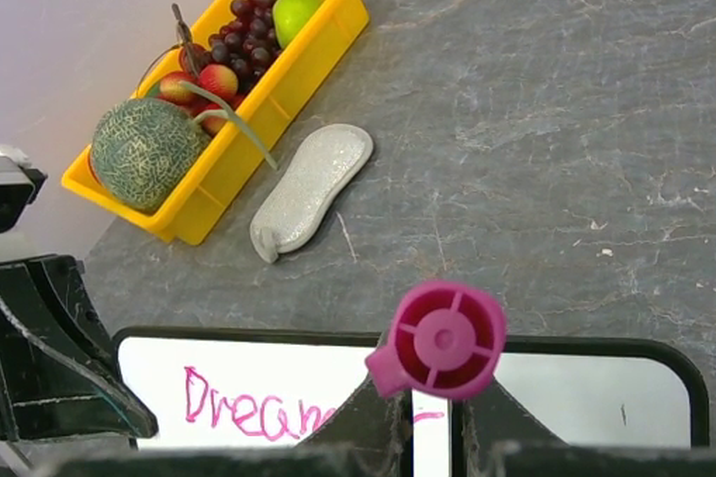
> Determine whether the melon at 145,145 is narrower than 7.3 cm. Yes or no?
no
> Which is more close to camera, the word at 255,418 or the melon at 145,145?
Should be the word.
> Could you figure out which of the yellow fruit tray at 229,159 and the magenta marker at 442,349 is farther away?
The yellow fruit tray, it's more distant.
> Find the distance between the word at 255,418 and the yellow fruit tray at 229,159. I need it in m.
Roughly 0.380 m in a straight line.
